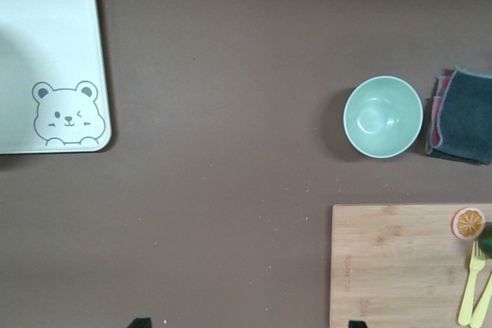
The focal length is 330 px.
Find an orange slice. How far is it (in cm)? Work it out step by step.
Location: (468, 221)
Endpoints: (452, 223), (484, 223)
Size in the image = 484 - 452 = 32 px
Actual size ≈ 5.7 cm
Depth = focal length · actual size / size in the image = 330 · 5.7 / 32 = 58.8 cm
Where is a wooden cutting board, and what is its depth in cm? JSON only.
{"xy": [399, 268], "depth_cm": 58.2}
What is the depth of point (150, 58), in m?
0.526
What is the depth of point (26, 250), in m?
0.581
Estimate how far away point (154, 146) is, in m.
0.551
